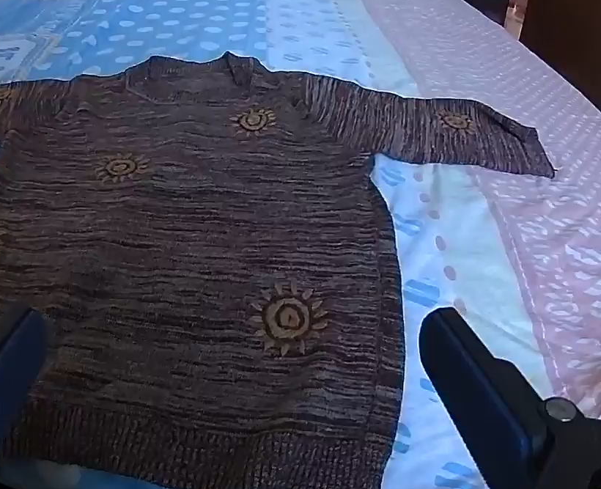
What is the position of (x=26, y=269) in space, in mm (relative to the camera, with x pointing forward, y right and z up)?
(309, -214, -26)

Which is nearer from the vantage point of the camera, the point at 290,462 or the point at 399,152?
the point at 290,462

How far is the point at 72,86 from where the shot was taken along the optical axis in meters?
0.511

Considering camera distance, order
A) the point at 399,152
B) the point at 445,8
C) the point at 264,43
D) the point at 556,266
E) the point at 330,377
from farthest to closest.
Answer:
the point at 445,8, the point at 264,43, the point at 399,152, the point at 556,266, the point at 330,377

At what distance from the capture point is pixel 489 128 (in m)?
0.534

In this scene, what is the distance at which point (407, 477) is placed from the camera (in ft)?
0.854

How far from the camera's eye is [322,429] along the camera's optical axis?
0.271m

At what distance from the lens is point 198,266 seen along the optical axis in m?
0.335

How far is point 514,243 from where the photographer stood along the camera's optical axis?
0.390 meters

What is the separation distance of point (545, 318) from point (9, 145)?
1.821 ft

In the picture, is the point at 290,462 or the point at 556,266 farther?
the point at 556,266

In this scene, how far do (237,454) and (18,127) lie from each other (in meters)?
0.438

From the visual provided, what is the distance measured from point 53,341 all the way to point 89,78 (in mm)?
422

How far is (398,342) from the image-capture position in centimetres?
31.7

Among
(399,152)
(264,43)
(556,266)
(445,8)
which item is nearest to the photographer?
(556,266)

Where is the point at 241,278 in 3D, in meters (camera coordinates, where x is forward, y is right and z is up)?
(0.333, -0.043, -0.026)

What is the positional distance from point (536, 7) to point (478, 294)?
2935 mm

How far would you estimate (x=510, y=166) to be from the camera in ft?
1.560

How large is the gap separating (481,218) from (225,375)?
0.909 ft

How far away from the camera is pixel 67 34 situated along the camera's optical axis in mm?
664

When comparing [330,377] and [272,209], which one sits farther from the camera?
[272,209]

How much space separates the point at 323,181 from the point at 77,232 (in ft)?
0.748

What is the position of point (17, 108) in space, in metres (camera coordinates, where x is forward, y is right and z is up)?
(0.471, -0.360, 0.167)
